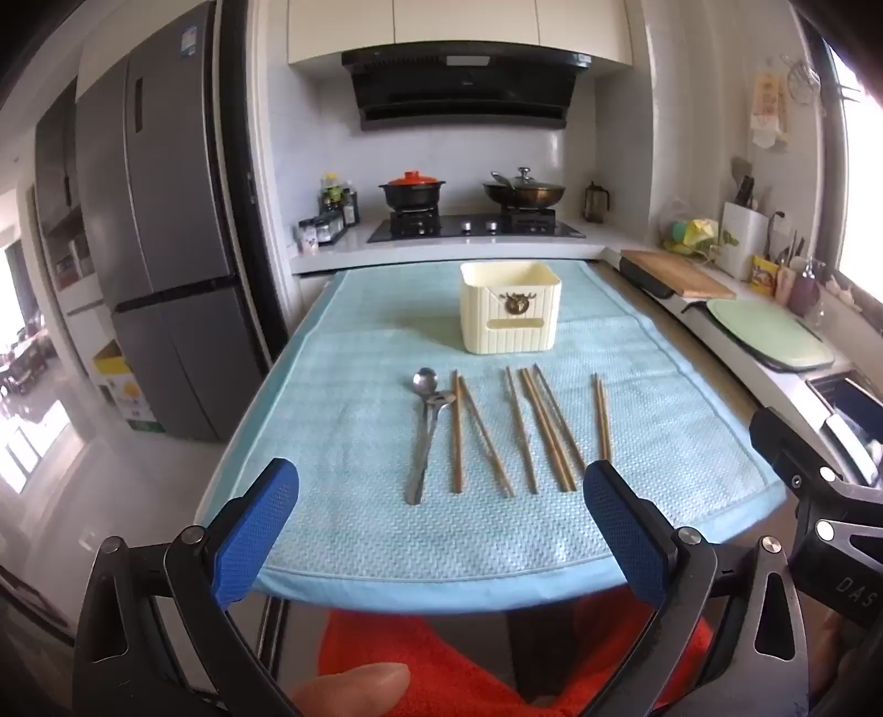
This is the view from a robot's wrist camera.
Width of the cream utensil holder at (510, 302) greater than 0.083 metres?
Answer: Yep.
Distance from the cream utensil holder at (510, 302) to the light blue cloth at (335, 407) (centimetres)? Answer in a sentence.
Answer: The light blue cloth at (335, 407) and the cream utensil holder at (510, 302) are 31.3 centimetres apart.
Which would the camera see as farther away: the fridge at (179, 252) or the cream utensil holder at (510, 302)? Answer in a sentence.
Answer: Of the two, the fridge at (179, 252) and the cream utensil holder at (510, 302), the farther is the fridge.
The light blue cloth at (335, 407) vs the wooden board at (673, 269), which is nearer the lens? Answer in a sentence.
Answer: For the light blue cloth at (335, 407) versus the wooden board at (673, 269), closer to the camera is the light blue cloth.
